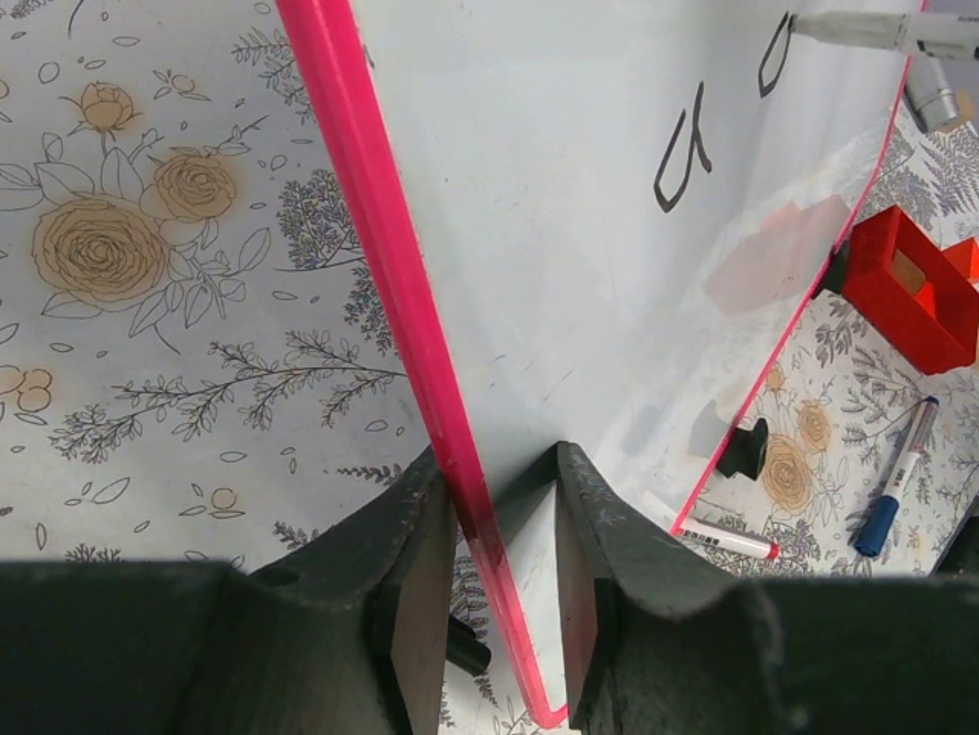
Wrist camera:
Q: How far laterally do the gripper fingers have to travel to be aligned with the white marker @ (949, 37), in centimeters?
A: right 11.2 cm
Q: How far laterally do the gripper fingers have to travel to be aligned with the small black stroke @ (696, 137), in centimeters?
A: right 4.5 cm
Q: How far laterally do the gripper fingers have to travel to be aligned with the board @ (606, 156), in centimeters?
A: right 1.9 cm
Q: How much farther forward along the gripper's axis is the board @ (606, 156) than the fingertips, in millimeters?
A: 26 mm
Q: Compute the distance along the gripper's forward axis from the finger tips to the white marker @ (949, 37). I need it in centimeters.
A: 8.9 cm
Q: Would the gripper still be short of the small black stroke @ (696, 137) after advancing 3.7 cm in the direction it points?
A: yep
